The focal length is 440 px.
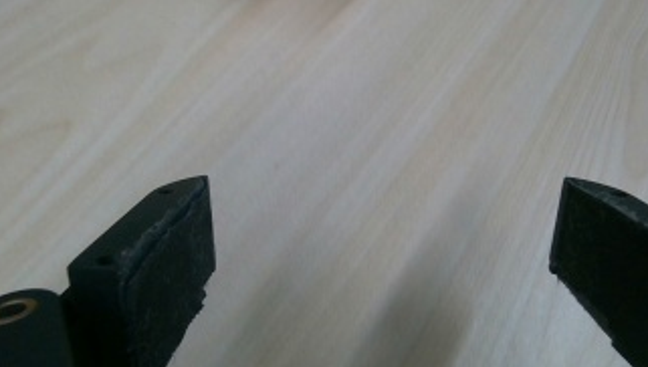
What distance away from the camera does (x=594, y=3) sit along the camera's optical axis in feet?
0.594

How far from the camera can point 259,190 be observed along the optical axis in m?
0.140

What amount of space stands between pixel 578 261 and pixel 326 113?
9.4 cm

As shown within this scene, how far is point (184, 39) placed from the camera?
166 millimetres

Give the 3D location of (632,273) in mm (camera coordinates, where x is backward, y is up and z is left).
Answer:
(-70, -15, -51)

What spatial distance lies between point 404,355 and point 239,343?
4.5 cm

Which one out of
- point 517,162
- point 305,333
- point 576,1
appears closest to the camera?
point 305,333

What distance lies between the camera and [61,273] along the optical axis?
12.8 centimetres

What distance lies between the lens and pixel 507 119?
6.05 inches

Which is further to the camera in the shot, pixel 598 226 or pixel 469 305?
pixel 469 305

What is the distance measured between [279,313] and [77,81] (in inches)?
4.25

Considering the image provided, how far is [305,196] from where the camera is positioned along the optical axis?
0.140m

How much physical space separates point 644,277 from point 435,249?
0.222ft

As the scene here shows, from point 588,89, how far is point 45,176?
0.192 m

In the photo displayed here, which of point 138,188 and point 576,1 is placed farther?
point 576,1

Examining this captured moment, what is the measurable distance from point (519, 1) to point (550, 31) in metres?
0.019

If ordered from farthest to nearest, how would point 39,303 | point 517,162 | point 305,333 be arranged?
1. point 517,162
2. point 305,333
3. point 39,303

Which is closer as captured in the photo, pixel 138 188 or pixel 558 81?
pixel 138 188

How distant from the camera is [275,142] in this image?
14.8cm

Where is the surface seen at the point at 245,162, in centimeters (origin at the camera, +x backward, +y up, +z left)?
(-14.4, 0.7, 2.5)

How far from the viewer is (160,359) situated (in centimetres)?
7.2

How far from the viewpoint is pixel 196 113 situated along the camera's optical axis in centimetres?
15.2

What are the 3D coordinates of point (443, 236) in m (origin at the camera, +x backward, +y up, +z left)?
(-0.135, -0.017, -0.037)
